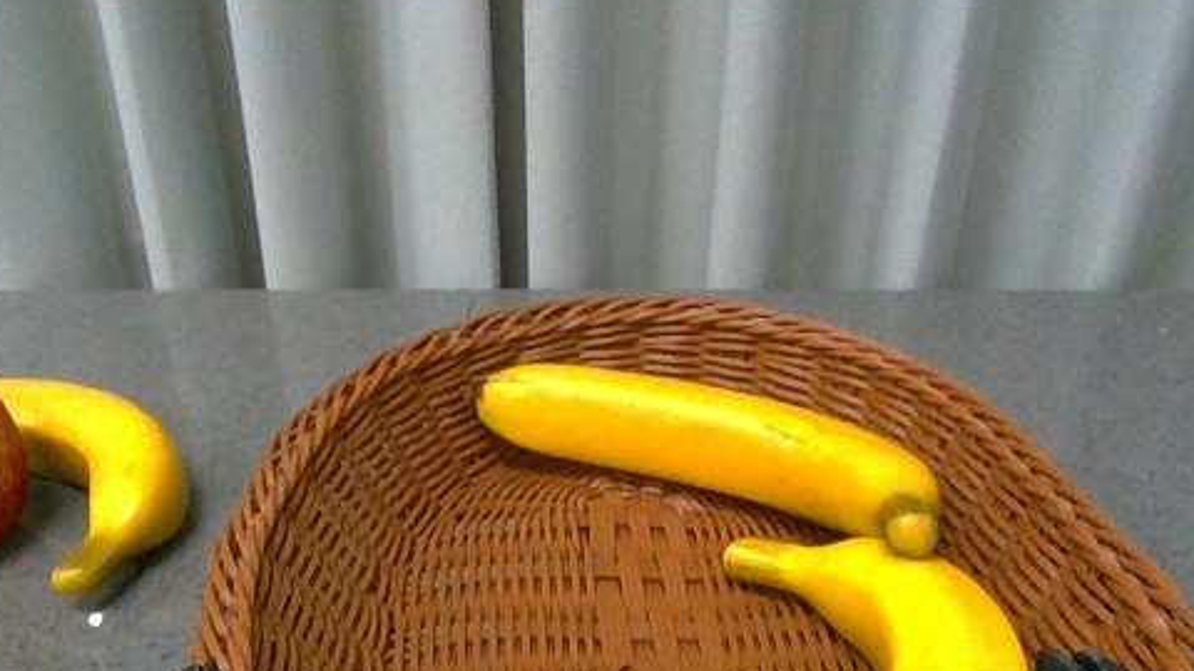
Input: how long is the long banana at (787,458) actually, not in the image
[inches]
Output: 7 in
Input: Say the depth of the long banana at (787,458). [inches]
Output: 14 in
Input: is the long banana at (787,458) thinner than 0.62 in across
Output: No
